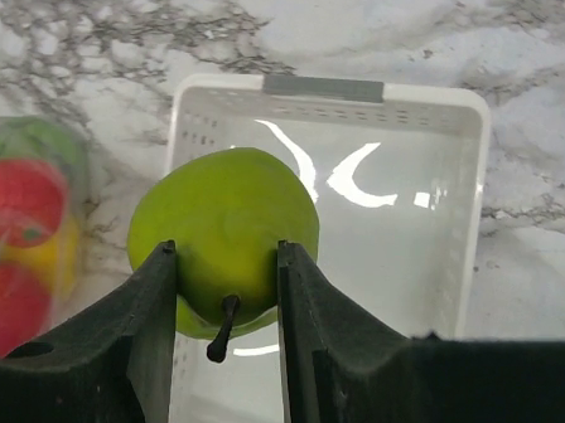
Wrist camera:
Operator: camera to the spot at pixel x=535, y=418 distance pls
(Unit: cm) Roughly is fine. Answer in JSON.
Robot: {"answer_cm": 3}
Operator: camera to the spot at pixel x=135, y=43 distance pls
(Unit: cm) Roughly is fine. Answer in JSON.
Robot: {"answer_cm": 44}
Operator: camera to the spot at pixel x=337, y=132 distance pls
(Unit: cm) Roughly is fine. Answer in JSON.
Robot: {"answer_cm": 40}
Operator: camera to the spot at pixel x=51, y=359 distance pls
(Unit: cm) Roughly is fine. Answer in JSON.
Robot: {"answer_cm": 7}
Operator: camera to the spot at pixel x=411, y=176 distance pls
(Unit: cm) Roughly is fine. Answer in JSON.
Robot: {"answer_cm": 39}
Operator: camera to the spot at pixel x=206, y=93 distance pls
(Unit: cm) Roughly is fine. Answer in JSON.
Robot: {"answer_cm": 35}
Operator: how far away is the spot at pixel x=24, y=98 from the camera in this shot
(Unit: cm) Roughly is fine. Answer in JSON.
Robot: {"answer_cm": 48}
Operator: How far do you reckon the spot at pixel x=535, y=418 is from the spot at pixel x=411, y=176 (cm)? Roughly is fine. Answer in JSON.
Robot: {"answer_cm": 37}
